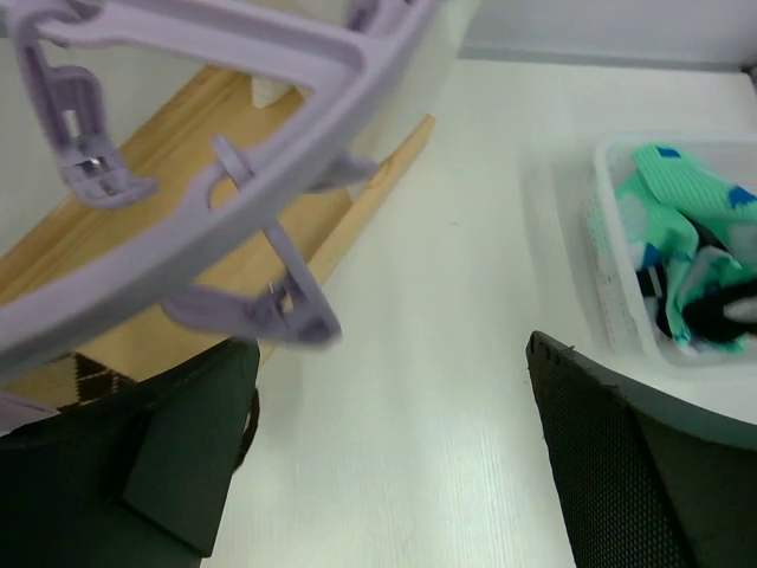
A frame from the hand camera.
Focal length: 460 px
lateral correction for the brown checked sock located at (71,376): Left
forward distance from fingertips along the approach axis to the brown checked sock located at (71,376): 11.8 centimeters
